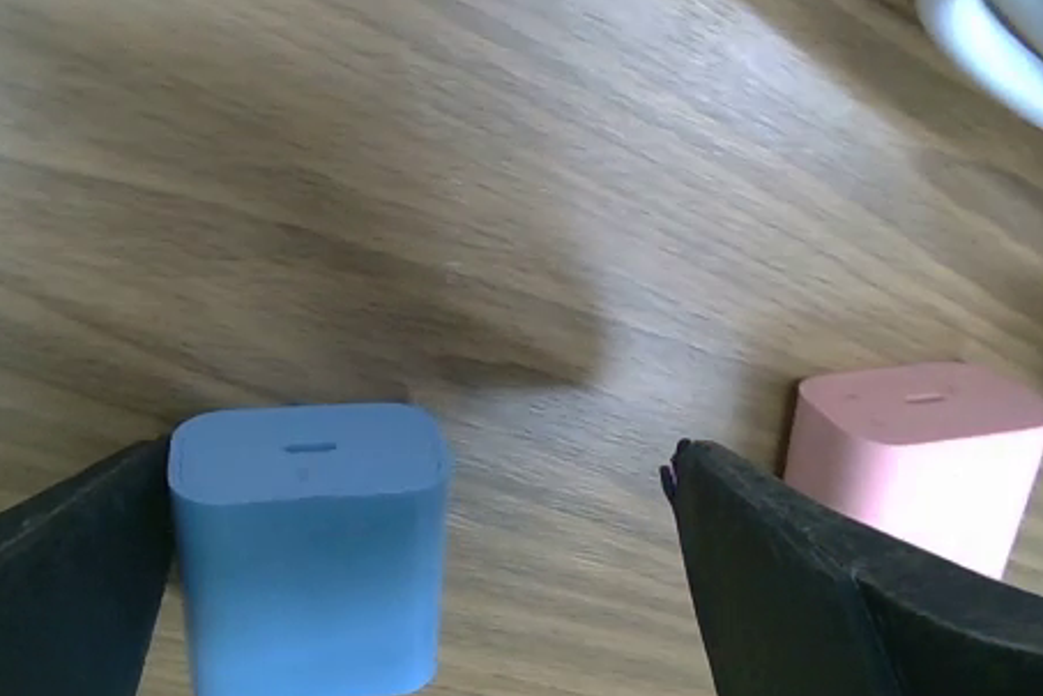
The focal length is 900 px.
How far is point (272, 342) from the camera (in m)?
0.147
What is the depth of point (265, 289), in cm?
14.3
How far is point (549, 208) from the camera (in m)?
0.148
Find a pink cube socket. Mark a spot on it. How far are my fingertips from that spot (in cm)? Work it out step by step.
Where the fingertips would meet: at (426, 459), depth ~ 14.9 cm
Pink cube socket: at (924, 450), depth ~ 15.4 cm
Ahead = object depth - fingertip depth = 15.4 - 14.9 = 0.5 cm
Right of the fingertips ~ 8.5 cm
Down from the fingertips ~ -0.1 cm
Distance = sqrt(ahead**2 + right**2 + down**2) = sqrt(0.5**2 + 8.5**2 + (-0.1)**2) = 8.5 cm
